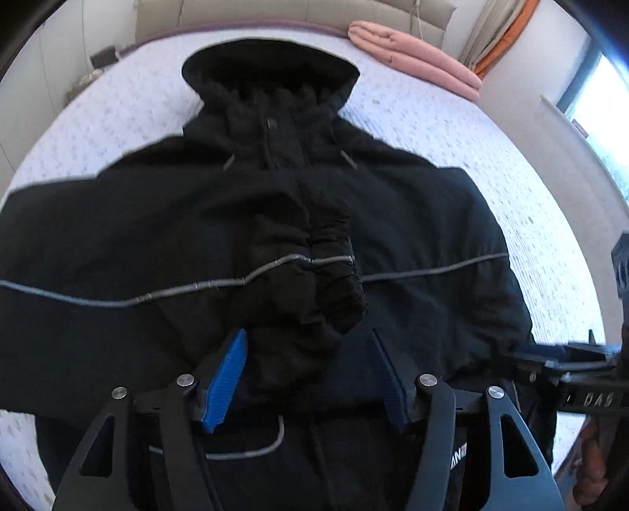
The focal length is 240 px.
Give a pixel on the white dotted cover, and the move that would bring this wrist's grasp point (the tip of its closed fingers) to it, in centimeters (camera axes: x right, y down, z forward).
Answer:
(491, 149), offset (51.0, -36.3, 35.3)

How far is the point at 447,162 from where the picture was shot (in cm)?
34.2

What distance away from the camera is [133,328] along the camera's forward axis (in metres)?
0.145

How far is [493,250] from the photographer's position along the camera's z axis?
252mm

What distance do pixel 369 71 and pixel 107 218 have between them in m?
0.762

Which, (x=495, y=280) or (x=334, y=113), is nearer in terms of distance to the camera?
(x=495, y=280)

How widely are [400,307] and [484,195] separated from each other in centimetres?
30.2

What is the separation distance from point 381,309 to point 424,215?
12.9 centimetres

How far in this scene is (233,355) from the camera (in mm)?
94

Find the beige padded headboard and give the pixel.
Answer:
(274, 12)

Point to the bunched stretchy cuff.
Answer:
[326, 267]

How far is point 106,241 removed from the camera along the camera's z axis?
16.6 cm

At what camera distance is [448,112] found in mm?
534

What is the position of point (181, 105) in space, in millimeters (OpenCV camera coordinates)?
(-202, -251, 280)

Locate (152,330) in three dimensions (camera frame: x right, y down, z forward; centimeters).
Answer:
(-11.7, 4.8, 14.8)

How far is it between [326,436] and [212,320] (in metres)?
0.117

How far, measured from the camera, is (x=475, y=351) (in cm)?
19.0

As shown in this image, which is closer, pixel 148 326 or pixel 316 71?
pixel 148 326

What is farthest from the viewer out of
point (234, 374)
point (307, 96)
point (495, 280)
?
point (307, 96)

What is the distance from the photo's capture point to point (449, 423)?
4.9cm
